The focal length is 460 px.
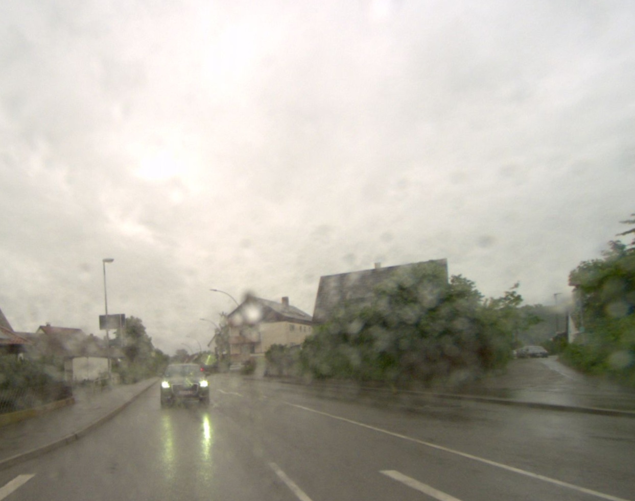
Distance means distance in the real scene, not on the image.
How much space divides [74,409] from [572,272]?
93.5 ft

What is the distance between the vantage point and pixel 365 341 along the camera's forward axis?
26.0 m

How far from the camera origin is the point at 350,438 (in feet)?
30.9

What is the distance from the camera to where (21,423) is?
9702mm

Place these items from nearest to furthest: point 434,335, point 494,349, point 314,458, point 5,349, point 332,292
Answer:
point 314,458 < point 5,349 < point 434,335 < point 494,349 < point 332,292

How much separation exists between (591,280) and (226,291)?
34597 millimetres

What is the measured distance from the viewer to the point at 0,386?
31.3ft

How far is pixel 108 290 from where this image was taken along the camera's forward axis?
26.1m

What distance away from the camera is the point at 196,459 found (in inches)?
276

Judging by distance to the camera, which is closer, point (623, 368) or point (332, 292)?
point (623, 368)

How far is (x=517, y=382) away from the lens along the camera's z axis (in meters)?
20.4

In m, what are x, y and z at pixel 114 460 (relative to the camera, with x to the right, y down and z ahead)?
(-3.34, 3.44, 6.80)

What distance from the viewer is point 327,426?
35.3 feet

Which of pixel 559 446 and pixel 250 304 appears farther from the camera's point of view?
pixel 250 304

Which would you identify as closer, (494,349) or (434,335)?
(434,335)

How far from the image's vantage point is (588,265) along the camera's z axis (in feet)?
101

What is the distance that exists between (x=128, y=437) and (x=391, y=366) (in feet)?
54.0

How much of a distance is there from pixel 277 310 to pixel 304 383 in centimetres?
4250

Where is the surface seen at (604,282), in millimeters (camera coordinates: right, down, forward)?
(14126, 2169, 29719)

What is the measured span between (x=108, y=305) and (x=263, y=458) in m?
21.9

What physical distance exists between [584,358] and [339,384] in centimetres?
983

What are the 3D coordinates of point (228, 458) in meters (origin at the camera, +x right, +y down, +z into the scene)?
(-1.40, 3.35, 7.11)

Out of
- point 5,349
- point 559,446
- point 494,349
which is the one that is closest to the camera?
point 559,446
